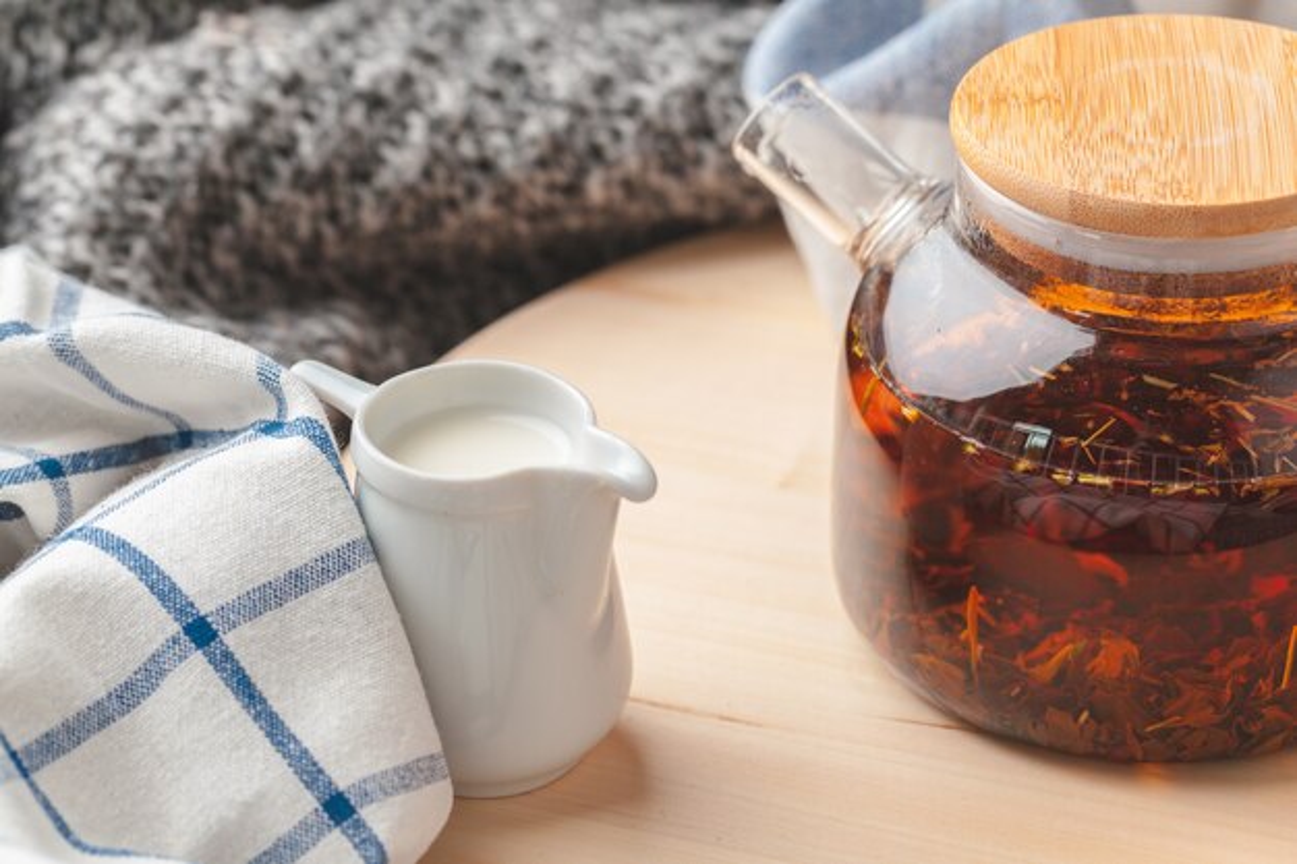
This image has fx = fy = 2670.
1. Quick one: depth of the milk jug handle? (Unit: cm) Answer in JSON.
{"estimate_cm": 56.6}
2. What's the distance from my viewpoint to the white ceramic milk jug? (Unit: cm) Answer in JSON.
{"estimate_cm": 53.6}
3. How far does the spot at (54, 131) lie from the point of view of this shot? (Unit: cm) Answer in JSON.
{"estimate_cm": 76.0}
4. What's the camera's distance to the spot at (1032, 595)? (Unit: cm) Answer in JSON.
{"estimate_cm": 54.8}
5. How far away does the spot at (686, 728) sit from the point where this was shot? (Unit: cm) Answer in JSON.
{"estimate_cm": 59.1}
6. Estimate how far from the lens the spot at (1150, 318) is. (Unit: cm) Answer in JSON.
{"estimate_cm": 53.4}
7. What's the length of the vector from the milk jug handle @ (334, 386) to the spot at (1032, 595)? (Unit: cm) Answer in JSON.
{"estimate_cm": 15.3}
